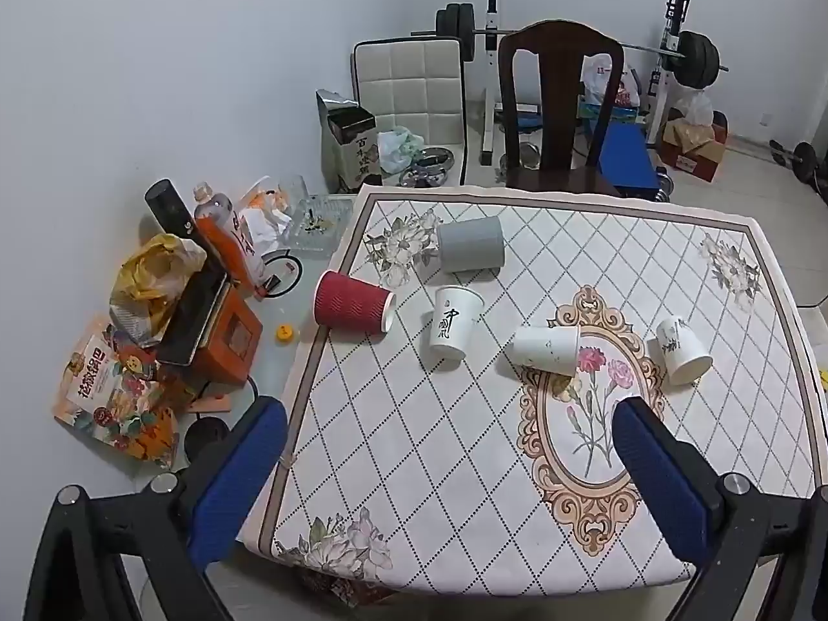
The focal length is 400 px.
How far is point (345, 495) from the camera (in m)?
0.450
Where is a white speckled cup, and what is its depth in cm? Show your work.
Pixel: (547, 348)
Opposite edges: (507, 343), (578, 352)
Apparent span = sqrt((578 - 507)^2 + (352 - 343)^2) = 72 px
True span ≈ 9.5 cm
Depth = focal length * true span / apparent span = 400 * 9.5 / 72 = 52.8 cm
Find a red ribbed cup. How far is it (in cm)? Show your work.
Pixel: (351, 306)
Opposite edges: (314, 297), (394, 310)
Apparent span = sqrt((394 - 314)^2 + (310 - 297)^2) = 81 px
True span ≈ 11.9 cm
Depth = focal length * true span / apparent span = 400 * 11.9 / 81 = 58.8 cm
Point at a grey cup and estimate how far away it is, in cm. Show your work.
Pixel: (471, 246)
Opposite edges: (438, 250), (504, 243)
Apparent span = sqrt((504 - 438)^2 + (250 - 243)^2) = 66 px
True span ≈ 10.5 cm
Depth = focal length * true span / apparent span = 400 * 10.5 / 66 = 63.6 cm
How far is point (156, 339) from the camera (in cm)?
49.3
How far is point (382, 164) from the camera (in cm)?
127.9
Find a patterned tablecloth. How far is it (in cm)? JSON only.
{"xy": [418, 459], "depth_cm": 48.0}
